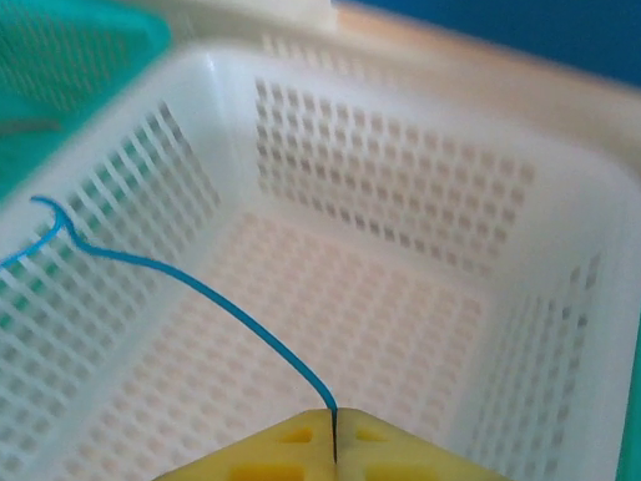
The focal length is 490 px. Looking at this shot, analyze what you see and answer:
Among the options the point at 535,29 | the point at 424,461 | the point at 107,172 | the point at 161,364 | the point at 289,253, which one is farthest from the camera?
the point at 289,253

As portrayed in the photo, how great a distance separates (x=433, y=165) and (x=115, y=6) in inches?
8.80

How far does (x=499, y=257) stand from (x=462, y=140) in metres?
0.075

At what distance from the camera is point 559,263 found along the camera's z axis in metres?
0.234

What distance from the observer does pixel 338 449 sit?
0.074 meters

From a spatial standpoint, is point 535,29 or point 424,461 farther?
point 535,29

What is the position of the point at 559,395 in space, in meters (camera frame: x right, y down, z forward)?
(0.093, 0.061, 0.187)

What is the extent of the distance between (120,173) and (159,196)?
0.030 m

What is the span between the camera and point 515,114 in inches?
10.02

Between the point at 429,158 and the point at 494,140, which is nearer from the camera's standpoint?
the point at 494,140

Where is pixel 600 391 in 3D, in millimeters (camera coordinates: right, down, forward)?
(99, 54, 168)

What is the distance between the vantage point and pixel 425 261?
309 mm

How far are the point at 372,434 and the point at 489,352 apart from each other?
0.212 metres

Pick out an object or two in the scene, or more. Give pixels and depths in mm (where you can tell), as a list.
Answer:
- white basket (611, 212): 214 mm
- thin blue wire (182, 277)

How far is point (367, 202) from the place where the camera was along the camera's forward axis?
0.306 metres

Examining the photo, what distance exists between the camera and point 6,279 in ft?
0.731

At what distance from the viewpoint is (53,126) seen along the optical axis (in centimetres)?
39.7

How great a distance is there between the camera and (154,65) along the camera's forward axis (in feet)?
0.921
